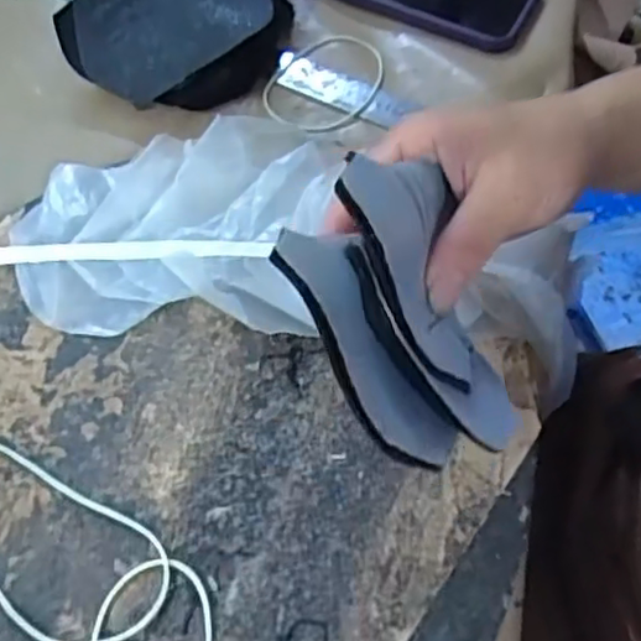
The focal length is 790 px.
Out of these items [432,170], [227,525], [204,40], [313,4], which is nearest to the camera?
[432,170]

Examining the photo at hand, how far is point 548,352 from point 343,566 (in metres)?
0.143

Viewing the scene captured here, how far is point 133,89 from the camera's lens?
0.436 m

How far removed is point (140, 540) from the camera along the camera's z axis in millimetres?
324

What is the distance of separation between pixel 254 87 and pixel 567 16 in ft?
0.690

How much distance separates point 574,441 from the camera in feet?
1.356

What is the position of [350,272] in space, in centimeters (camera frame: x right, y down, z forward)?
(1.0, -1.6, 25.0)

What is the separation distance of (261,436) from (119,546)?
0.067m

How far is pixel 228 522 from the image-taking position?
1.072ft

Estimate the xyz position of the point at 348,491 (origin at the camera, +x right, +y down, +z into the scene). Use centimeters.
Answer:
(1.2, 6.8, 33.1)

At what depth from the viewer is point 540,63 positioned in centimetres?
45.8

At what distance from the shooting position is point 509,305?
370mm

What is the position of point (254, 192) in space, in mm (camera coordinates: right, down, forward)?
(-32, -63, 383)

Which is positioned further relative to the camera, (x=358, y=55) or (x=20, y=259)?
(x=358, y=55)

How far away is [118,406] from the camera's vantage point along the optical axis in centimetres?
35.1

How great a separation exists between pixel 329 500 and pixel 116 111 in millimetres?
252

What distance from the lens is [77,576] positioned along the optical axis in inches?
12.56

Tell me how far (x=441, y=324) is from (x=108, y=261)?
0.170 meters

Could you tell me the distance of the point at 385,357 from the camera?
9.56 inches

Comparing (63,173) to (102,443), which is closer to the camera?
(102,443)

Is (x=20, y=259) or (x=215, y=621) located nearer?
(x=215, y=621)

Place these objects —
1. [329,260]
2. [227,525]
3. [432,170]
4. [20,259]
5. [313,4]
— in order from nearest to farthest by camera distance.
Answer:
1. [329,260]
2. [432,170]
3. [227,525]
4. [20,259]
5. [313,4]
